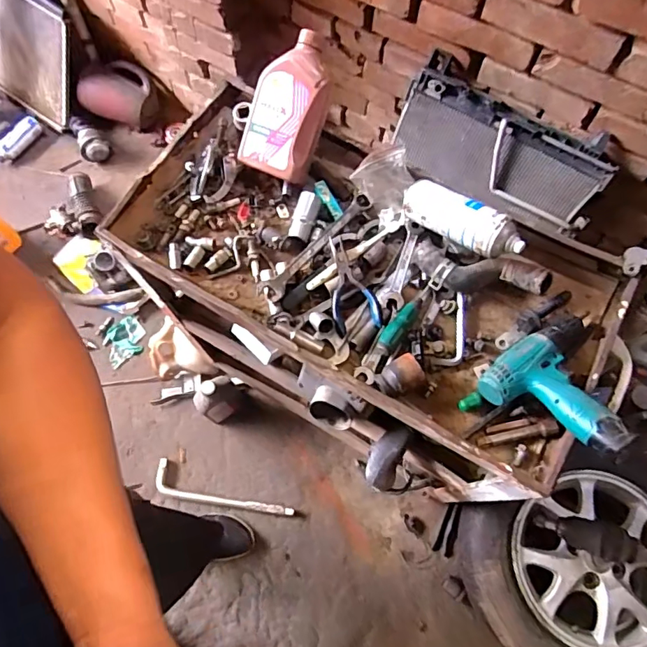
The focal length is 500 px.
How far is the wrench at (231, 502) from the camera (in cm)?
133.6
